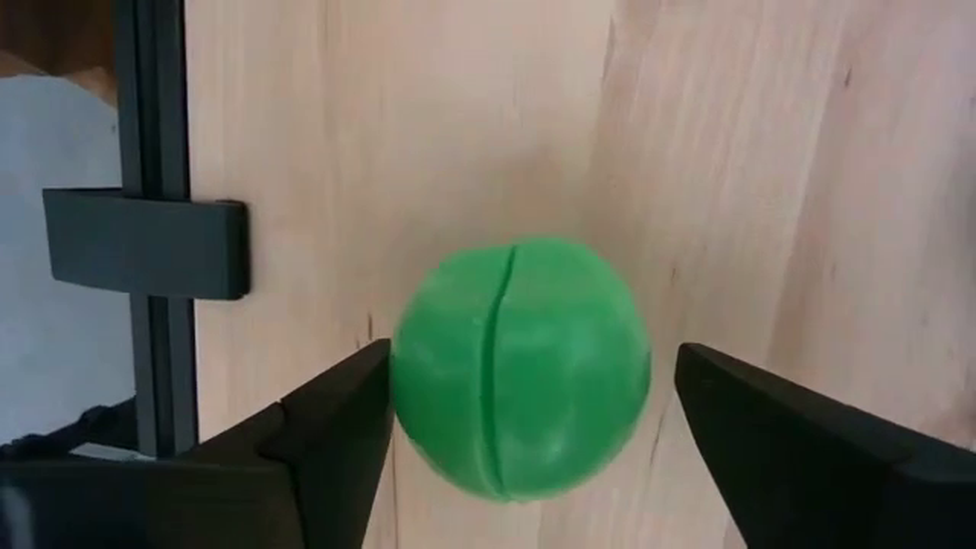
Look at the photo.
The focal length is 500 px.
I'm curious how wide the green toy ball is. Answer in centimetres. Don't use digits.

five centimetres

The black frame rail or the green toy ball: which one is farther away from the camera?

the black frame rail

